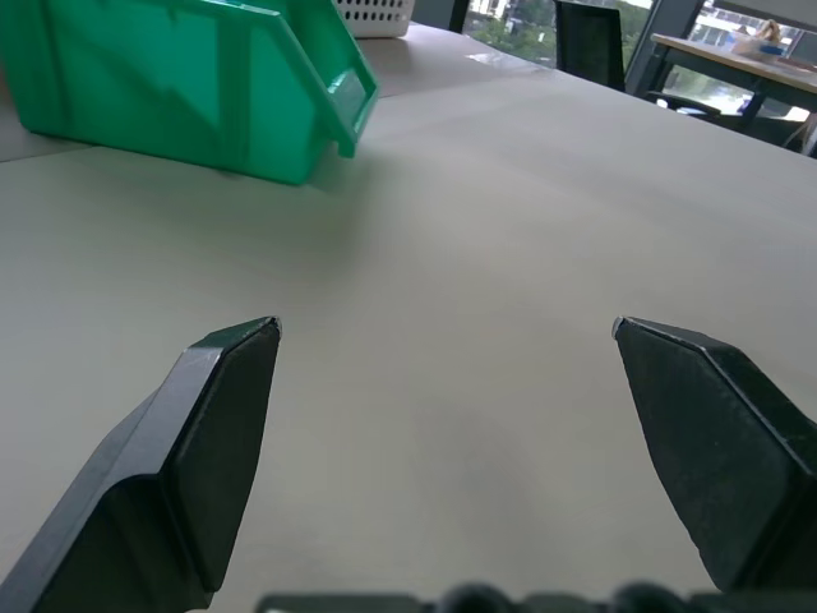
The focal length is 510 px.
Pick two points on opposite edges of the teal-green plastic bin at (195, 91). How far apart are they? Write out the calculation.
Actual size: about 19.1 cm
Opposite edges: (12, 91), (375, 91)
Apparent size = 375 - 12 = 363 px
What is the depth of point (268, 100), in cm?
23.6
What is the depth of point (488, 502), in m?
0.135
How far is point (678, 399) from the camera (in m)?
0.083
